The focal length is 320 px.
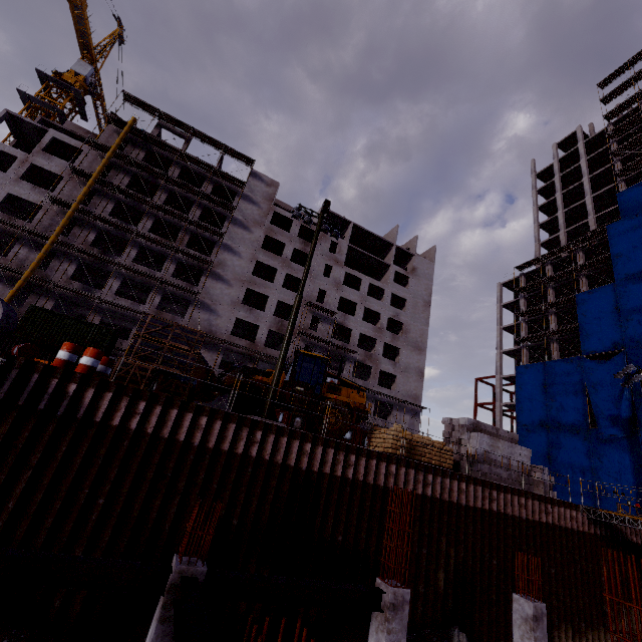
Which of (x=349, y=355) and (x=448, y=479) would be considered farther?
(x=349, y=355)

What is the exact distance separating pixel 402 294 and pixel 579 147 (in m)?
39.4

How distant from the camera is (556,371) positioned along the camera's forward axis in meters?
38.2

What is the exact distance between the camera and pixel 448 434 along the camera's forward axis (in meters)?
18.5

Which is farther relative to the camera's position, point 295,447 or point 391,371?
point 391,371

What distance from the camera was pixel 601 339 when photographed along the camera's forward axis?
3512cm

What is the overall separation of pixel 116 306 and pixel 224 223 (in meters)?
17.2

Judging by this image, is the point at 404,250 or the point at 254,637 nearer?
the point at 254,637

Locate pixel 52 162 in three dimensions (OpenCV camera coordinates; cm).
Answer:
(-2779, -1647, 3325)

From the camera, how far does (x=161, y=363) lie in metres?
11.8

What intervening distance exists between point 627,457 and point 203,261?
152 feet

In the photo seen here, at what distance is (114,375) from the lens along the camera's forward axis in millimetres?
10492

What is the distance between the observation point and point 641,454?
2897 centimetres

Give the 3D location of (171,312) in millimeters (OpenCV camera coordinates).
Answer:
(-19680, -1119, 42125)

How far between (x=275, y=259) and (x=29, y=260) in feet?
79.5

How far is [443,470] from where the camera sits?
14.7 metres

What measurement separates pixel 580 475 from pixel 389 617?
36.2 meters

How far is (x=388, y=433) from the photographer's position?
15.5m

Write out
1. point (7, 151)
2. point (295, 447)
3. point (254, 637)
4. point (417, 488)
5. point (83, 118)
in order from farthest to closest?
point (83, 118) → point (7, 151) → point (417, 488) → point (295, 447) → point (254, 637)

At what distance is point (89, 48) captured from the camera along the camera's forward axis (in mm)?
48531

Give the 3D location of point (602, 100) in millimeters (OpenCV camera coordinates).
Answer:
(44677, -34961, 50969)

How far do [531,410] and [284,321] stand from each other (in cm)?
3207

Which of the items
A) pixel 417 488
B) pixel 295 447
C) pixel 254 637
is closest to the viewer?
pixel 254 637
